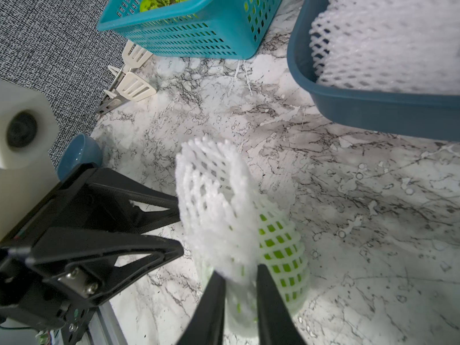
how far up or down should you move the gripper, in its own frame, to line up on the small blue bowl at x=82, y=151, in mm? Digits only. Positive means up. -60
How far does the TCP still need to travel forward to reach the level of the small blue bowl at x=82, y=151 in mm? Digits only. 298
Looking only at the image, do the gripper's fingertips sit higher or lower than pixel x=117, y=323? higher
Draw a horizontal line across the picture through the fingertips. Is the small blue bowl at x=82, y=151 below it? no
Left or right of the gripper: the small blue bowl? left
